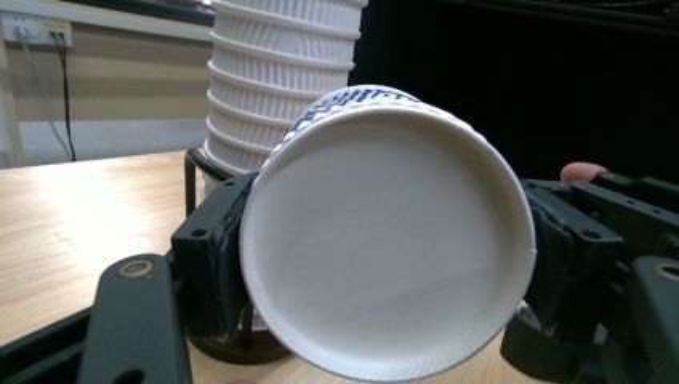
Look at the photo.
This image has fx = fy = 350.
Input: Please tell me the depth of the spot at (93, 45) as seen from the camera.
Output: 122.1 cm.
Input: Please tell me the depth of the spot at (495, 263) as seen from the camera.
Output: 8.2 cm.
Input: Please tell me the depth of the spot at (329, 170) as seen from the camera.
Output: 8.1 cm.
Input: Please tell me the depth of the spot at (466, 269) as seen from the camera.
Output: 8.3 cm.
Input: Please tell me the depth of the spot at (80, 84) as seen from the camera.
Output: 124.5 cm.
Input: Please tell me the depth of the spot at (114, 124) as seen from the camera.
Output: 138.7 cm.
